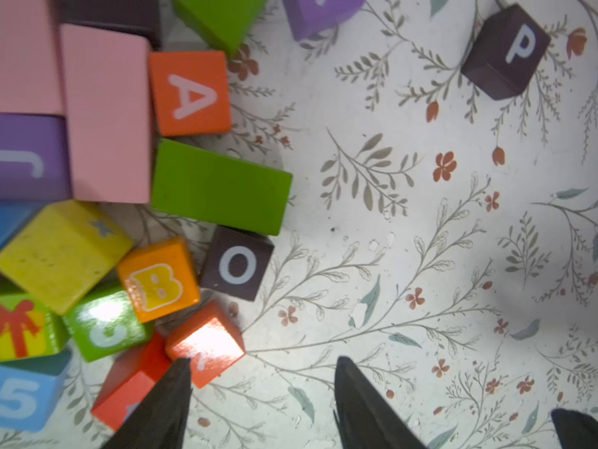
the pink bar at (6,32) left or right of hand ... left
remaining stroke from the gripper tips to the pink bar at (6,32) (cm) ... 4.8
the green block at (226,191) L/R of the fingertips ... left
the green block at (226,191) up/down offset (gripper frame) (cm; use signs: + is up) ... +4.8
the green block at (226,191) observed depth (cm) ... 11.8
